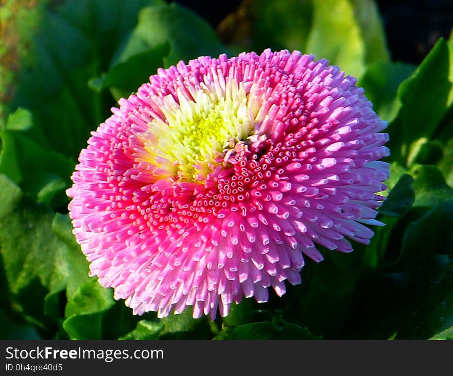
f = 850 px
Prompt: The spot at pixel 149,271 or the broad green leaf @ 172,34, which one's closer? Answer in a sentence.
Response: Looking at the broad green leaf @ 172,34 and the spot at pixel 149,271, what sits nearer the lens is the spot at pixel 149,271.

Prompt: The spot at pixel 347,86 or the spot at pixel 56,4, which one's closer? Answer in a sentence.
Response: Looking at the spot at pixel 56,4 and the spot at pixel 347,86, what sits nearer the lens is the spot at pixel 347,86.

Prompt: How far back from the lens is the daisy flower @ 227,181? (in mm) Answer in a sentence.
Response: From the lens, the daisy flower @ 227,181 is about 104 mm away.

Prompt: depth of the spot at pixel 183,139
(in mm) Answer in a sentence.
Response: From where the picture was taken, the spot at pixel 183,139 is about 112 mm away.

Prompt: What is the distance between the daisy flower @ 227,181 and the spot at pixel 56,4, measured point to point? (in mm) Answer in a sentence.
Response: The direct distance between the daisy flower @ 227,181 and the spot at pixel 56,4 works out to 94 mm.

